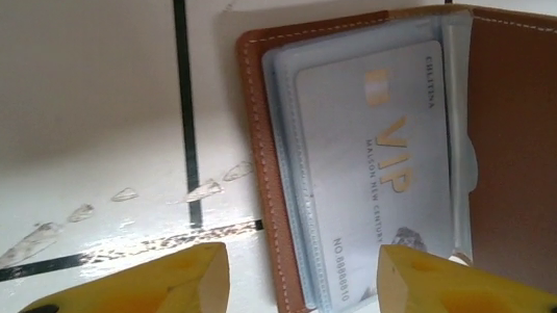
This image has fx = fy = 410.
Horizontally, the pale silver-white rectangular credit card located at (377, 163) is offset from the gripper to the right.
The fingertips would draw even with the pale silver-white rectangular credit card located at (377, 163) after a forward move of 51 mm.
